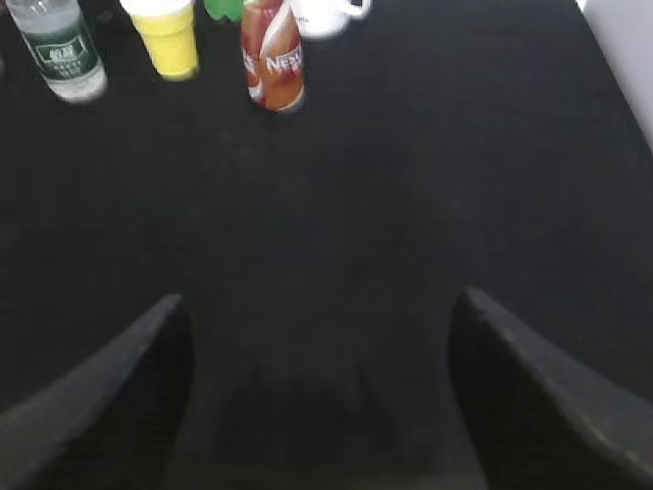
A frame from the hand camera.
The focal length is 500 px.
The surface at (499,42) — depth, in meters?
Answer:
about 0.560 m
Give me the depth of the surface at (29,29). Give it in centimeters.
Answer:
about 44.1 cm
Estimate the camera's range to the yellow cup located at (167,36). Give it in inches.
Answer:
about 19.2 in
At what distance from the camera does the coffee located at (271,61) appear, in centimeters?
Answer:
about 43.4 cm
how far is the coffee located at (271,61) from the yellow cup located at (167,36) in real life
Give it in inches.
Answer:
about 5.0 in
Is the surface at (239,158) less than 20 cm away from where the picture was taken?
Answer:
no
